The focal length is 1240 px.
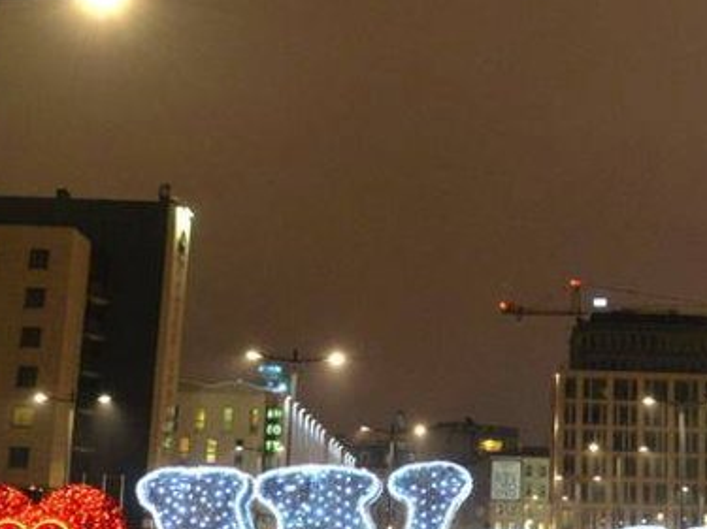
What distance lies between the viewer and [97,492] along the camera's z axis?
668 inches

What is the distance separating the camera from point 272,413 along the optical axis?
243 ft

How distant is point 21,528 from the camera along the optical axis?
16.2 metres

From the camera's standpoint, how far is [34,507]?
16509mm

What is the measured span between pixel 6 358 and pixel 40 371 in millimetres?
2255

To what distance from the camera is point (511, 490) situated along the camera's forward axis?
3963 cm

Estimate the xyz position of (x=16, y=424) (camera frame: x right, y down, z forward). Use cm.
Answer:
(-2045, 993, 7940)

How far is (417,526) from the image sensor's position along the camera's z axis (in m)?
16.0

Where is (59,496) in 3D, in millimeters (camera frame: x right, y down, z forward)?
(-3728, 2988, 16458)

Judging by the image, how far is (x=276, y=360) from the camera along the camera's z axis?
3551 cm

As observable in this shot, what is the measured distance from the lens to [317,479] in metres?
16.3

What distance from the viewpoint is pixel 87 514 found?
16.3 meters

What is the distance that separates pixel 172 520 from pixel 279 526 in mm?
1333

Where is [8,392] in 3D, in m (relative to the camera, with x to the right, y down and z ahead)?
(-21.15, 8.07, 80.57)
